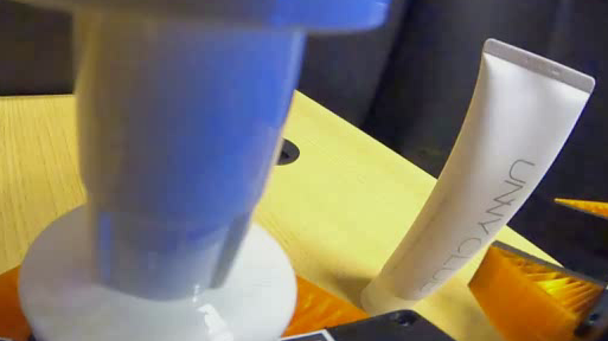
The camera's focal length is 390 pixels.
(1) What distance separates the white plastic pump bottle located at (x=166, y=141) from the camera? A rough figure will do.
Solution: 2 inches
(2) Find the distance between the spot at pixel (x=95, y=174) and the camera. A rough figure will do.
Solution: 2 inches
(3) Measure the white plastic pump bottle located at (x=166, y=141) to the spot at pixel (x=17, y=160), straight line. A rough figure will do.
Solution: 10 inches
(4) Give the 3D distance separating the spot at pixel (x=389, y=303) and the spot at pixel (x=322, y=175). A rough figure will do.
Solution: 7 inches
